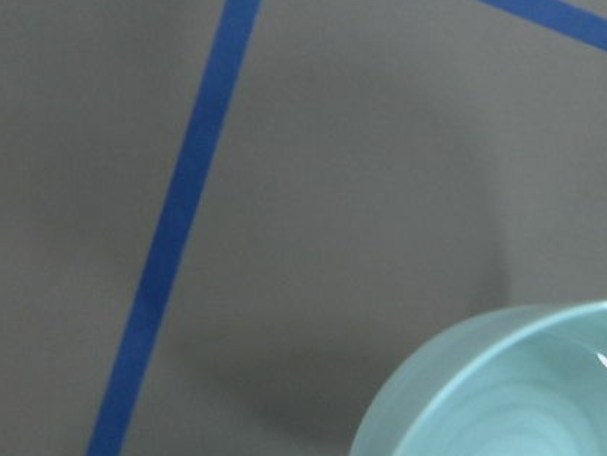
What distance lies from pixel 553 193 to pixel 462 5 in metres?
0.070

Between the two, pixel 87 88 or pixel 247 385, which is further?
pixel 247 385

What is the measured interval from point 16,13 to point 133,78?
36 millimetres

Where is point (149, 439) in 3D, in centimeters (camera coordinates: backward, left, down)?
(-21.4, 4.7, 6.5)

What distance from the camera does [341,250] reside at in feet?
0.710

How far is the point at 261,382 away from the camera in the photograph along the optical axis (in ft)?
0.715

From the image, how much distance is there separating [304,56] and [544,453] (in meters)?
0.143

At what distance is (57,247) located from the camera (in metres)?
0.199

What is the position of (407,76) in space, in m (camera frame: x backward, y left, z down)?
(-0.212, -0.033, -0.048)

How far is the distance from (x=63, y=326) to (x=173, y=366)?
0.114 feet

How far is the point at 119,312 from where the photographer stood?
8.09 inches

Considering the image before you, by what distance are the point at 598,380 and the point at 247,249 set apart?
116 mm

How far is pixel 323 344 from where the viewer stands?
22.1cm

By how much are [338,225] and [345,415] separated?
0.208ft

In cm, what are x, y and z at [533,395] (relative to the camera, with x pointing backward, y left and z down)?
(-21.3, -7.1, 5.2)

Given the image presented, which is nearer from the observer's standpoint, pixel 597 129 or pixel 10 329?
pixel 10 329

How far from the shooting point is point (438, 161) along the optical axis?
8.60 inches

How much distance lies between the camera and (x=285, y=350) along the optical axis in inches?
8.59

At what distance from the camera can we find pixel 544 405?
0.213 meters

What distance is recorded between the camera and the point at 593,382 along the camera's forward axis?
0.213m

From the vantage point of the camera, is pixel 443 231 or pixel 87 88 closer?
pixel 87 88

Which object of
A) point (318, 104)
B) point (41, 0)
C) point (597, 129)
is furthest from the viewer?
point (597, 129)

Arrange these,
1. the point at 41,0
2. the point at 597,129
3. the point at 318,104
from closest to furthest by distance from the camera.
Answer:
the point at 41,0
the point at 318,104
the point at 597,129
